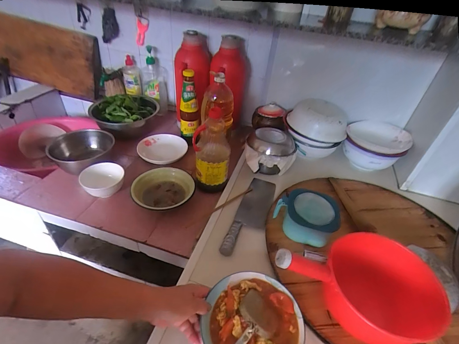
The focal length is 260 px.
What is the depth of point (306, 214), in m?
0.599
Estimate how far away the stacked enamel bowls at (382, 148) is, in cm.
87.0
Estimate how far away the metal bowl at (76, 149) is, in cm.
81.7
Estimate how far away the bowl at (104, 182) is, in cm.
73.8
